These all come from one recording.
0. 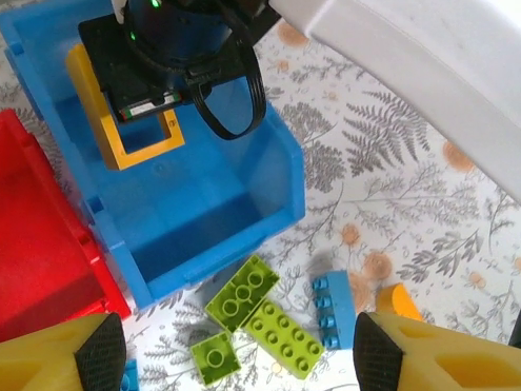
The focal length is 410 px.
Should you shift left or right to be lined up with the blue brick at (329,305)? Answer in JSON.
{"estimate": "right"}

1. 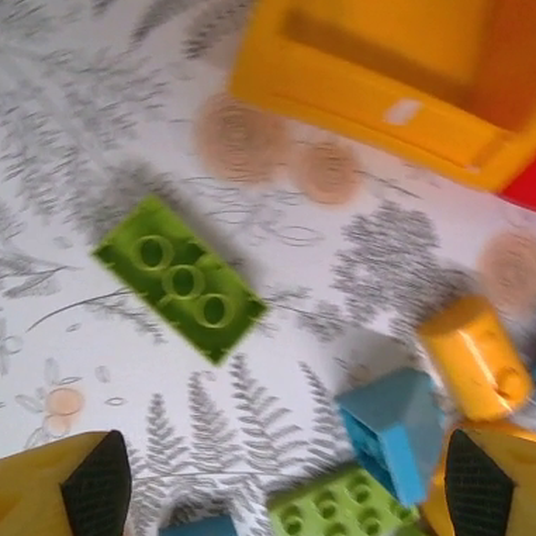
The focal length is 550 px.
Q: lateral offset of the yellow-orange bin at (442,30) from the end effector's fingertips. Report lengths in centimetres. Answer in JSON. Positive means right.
{"right_cm": 7.3}

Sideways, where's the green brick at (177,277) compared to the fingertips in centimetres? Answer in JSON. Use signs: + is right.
{"right_cm": -4.0}

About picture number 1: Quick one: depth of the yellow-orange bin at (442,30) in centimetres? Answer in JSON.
{"estimate_cm": 25.2}

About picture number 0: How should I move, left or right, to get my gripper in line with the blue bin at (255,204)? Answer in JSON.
{"estimate": "right"}

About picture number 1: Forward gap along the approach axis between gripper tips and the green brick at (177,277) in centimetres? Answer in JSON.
{"estimate_cm": 11.3}

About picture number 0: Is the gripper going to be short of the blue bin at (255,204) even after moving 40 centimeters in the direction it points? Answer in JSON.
{"estimate": false}

